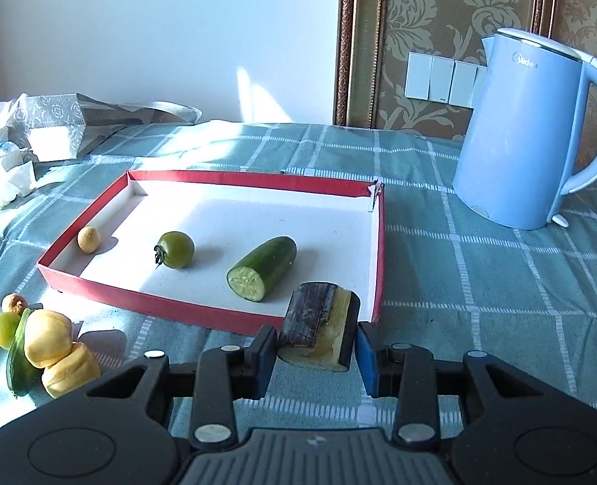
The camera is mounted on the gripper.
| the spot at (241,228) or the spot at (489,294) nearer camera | the spot at (489,294) |
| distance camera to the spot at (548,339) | 0.236 metres |
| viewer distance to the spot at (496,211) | 0.367 metres |
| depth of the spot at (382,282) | 0.249 metres |
